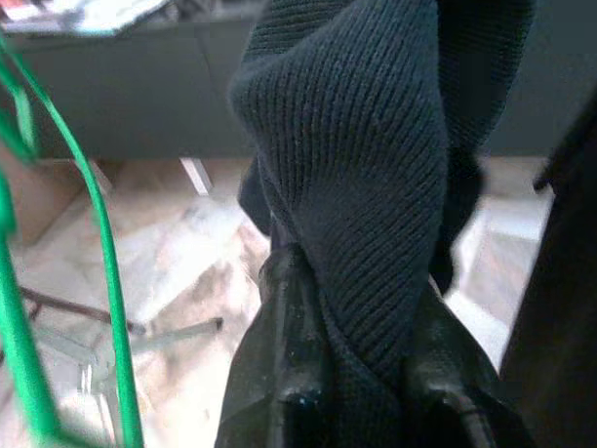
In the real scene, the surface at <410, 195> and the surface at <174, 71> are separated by 88.8 cm, point to point.
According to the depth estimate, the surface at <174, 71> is 84.1 cm from the camera.
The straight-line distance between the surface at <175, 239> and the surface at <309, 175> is 111.8 cm.
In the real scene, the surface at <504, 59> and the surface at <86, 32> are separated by 95.4 cm, point to point.
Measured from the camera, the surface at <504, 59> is 7.7 cm away.
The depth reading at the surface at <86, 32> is 82.1 cm.
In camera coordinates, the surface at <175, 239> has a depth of 112.9 cm.
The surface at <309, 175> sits 6.8 cm from the camera.
